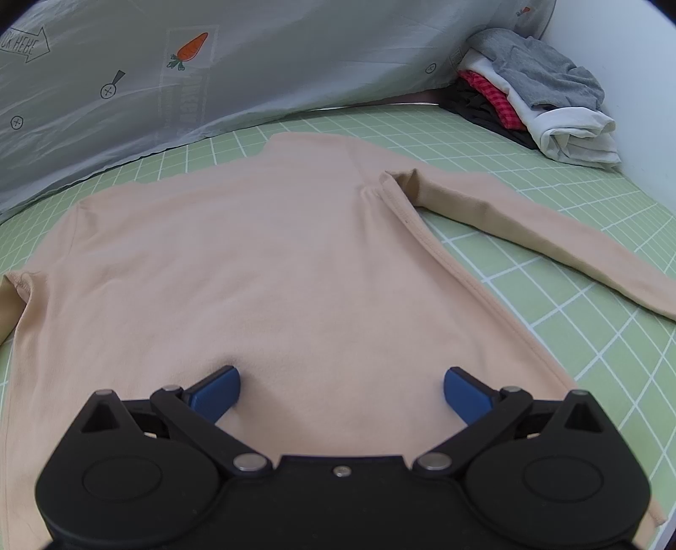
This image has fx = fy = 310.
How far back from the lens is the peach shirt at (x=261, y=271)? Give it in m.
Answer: 0.203
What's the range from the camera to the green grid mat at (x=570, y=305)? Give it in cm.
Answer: 19.2
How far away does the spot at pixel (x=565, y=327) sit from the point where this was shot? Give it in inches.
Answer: 7.0
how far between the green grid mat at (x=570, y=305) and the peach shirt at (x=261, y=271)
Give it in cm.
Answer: 22.5
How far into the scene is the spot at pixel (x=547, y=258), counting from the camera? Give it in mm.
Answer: 228
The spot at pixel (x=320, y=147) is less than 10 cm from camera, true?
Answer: no
